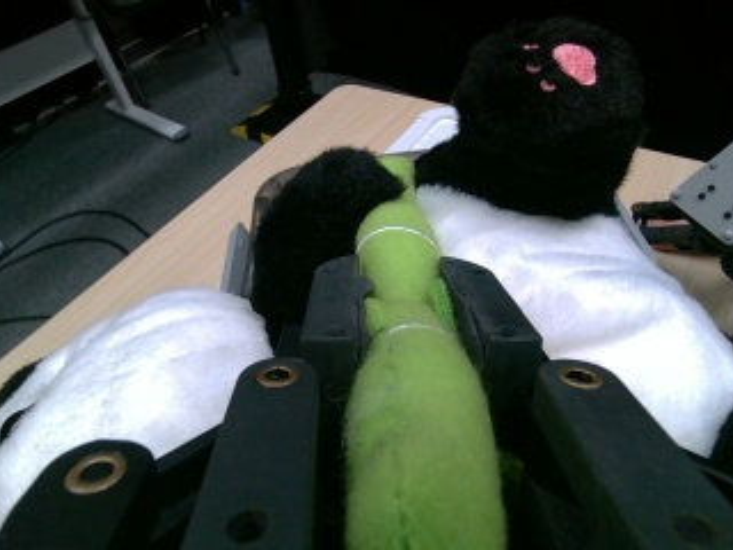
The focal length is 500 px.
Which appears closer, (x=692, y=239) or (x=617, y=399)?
(x=617, y=399)

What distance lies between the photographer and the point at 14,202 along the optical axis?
1734 millimetres

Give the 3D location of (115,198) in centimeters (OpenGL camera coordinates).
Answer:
(-86.9, 26.5, -169.9)

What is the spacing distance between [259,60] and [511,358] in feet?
8.269

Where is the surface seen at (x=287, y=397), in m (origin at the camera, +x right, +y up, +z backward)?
(-0.011, -0.017, -0.068)

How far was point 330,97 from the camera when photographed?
71.9 centimetres

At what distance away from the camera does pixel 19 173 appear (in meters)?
1.872

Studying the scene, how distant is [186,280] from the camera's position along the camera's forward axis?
1.629 feet

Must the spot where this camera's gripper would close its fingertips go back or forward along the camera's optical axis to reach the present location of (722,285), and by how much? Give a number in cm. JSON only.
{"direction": "forward", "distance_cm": 31.9}

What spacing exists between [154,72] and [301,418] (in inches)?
106.66

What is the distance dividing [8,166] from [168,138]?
64.9cm

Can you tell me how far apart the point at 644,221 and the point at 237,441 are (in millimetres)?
443

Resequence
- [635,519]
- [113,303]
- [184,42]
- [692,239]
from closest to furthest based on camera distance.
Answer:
1. [635,519]
2. [692,239]
3. [113,303]
4. [184,42]

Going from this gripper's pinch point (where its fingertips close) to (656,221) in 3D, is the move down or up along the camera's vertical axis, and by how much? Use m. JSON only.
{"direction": "up", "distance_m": 0.052}

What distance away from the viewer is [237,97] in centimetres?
210.8

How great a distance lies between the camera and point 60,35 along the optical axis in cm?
183.0

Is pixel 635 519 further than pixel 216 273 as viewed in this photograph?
No

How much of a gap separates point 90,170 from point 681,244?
1.961m

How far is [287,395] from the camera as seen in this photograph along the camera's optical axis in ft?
0.225

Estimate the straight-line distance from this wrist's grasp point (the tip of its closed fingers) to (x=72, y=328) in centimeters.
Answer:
46.2

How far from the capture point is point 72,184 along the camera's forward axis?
1.781m

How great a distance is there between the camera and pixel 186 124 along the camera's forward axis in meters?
1.991

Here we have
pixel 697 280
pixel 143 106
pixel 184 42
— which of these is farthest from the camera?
pixel 184 42

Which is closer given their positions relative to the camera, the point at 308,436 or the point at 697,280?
the point at 308,436

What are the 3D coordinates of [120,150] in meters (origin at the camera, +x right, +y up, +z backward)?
(-0.960, 0.486, -1.912)

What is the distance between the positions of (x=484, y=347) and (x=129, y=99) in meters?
2.311

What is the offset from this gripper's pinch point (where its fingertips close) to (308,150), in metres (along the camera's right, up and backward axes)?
(-0.082, 0.166, -0.518)
